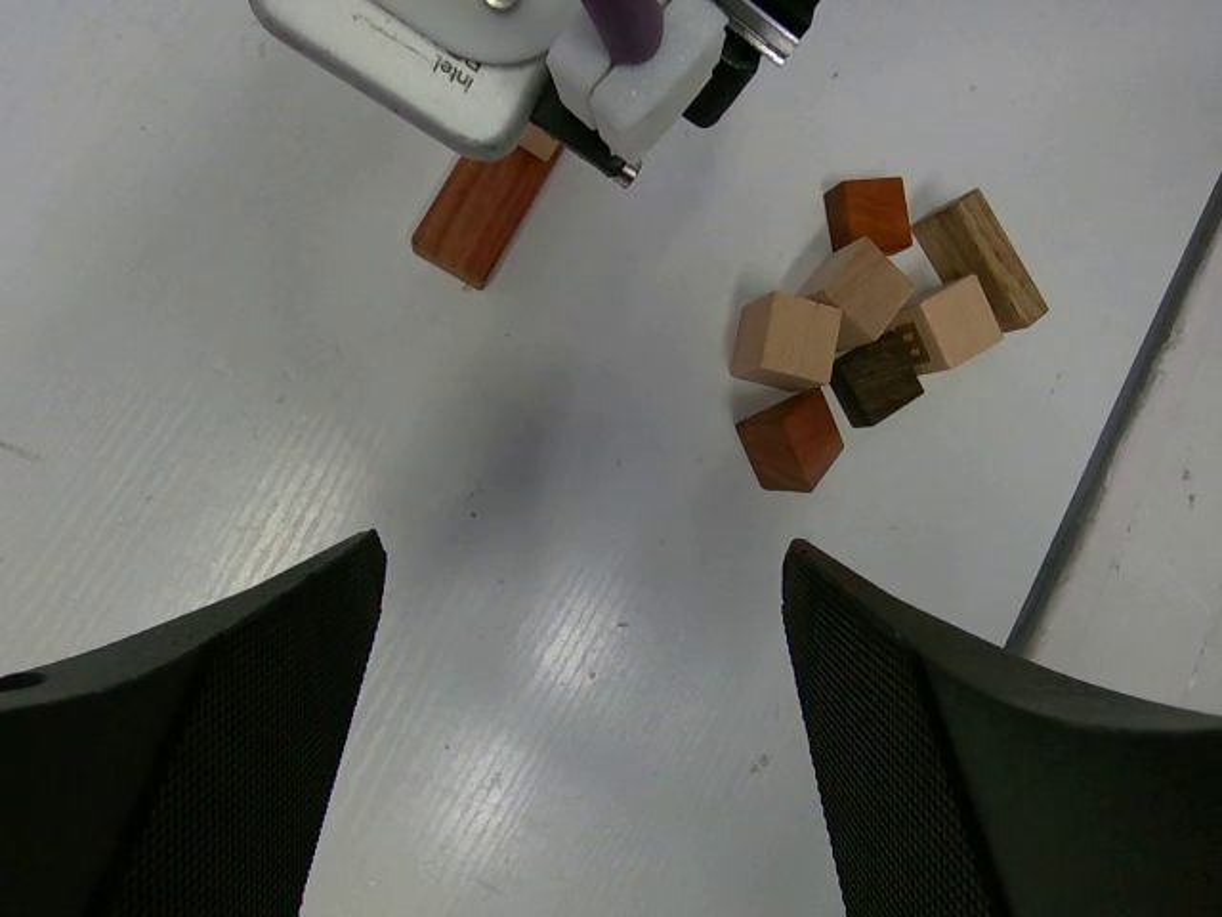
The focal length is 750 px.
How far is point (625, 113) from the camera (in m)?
0.102
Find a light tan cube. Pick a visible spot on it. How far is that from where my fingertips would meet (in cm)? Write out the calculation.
Where the fingertips would meet: pixel (578, 552), depth ≈ 14.9 cm
Light tan cube: pixel (787, 333), depth ≈ 27.9 cm
Ahead = object depth - fingertip depth = 27.9 - 14.9 = 13.0 cm
Right of the fingertips ≈ 7.3 cm
Down from the fingertips ≈ -6.6 cm
Distance = sqrt(ahead^2 + right^2 + down^2) = sqrt(13.0^2 + 7.3^2 + (-6.6)^2) = 16.3 cm
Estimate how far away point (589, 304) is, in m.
0.292
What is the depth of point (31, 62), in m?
0.250
